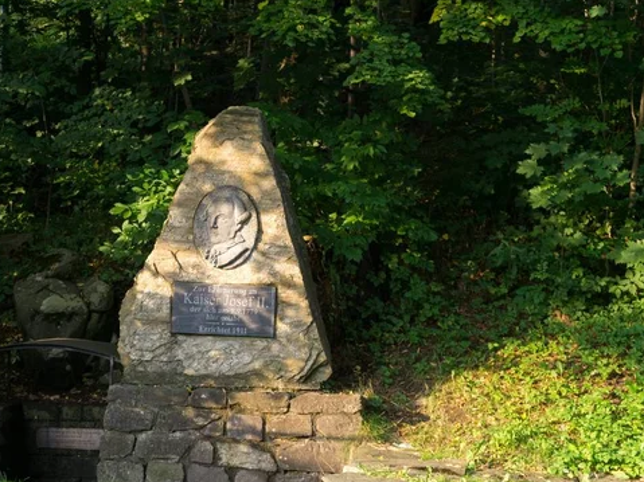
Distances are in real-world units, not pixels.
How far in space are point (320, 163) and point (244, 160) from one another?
2.65 meters

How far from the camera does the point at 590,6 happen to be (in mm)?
11030

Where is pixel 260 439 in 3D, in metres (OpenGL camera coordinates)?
(-0.52, -1.68, -8.37)

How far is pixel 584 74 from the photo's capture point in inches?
467

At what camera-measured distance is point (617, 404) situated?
9.03 m

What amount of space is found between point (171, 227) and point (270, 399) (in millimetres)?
1721

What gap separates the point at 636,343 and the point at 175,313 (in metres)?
4.72

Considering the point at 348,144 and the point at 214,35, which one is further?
the point at 214,35

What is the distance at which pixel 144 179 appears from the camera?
10.5m

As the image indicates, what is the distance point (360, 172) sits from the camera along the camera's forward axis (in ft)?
36.0

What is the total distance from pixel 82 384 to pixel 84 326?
2.27ft

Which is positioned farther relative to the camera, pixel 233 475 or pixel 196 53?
pixel 196 53

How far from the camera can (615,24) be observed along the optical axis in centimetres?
1051

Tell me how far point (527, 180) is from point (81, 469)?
6.46 metres

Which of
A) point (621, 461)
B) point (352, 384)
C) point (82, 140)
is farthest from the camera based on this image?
point (82, 140)

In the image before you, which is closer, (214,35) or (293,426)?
(293,426)

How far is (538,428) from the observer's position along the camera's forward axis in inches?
334

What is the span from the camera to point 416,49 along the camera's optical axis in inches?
416

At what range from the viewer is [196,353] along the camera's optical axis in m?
8.59

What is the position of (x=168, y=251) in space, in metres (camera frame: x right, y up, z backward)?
(-1.33, -0.09, -8.63)

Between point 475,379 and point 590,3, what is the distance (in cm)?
443

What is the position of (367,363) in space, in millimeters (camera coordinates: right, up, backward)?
(491, -1317, -10723)

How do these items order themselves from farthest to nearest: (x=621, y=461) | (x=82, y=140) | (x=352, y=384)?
(x=82, y=140)
(x=352, y=384)
(x=621, y=461)
